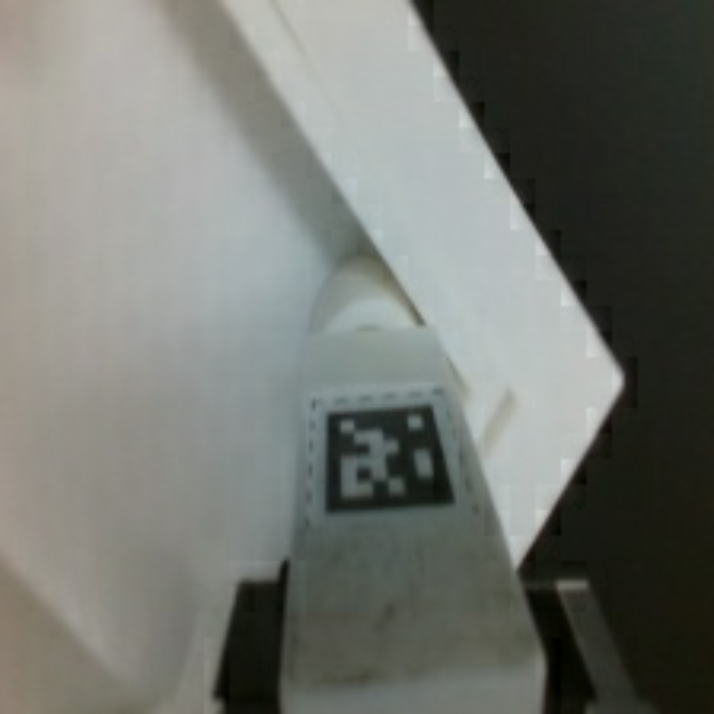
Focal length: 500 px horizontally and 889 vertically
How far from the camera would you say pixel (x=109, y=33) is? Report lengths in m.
0.132 metres or so.
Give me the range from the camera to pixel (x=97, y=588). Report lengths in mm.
Depth: 164 millimetres.
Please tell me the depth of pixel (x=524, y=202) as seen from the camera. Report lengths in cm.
Somewhere near 14.8 centimetres.
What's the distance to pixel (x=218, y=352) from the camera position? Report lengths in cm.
It's roughly 15.0 centimetres from the lens.
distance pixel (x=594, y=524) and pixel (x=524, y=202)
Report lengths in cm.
About 6.8 centimetres, straight-line.
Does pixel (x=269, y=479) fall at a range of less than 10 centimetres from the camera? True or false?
false
